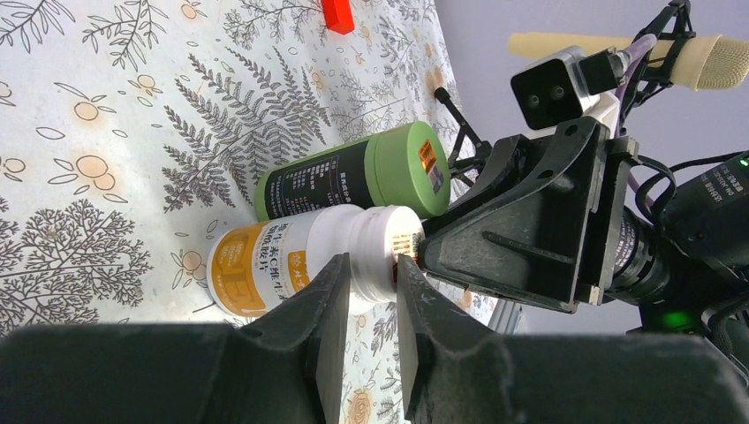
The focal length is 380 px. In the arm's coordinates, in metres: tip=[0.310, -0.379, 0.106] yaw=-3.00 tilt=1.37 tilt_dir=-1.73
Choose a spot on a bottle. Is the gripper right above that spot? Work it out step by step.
Bottle: at (386, 170)
Spot straight below the gripper: (370, 263)
Gap right in the image: about 0.016 m
Gap up in the image: about 0.048 m
Image right, in the arm's axes = (cos(yaw), sin(yaw)) = (cos(-3.00), sin(-3.00)) = (-0.990, -0.141)
Image up, in the arm's axes = (-sin(yaw), cos(yaw)) = (0.141, -0.990)
Move = gap right * image right + gap up * image up = 0.016 * (-0.990, -0.141) + 0.048 * (0.141, -0.990) = (-0.009, -0.050) m
Goal = tip + move = (0.310, -0.379) + (-0.009, -0.050) = (0.301, -0.429) m
Length of the move = sqrt((-0.009)^2 + (-0.050)^2) = 0.051 m
Lined up (within 0.02 m)? 0.051 >= 0.02, so no
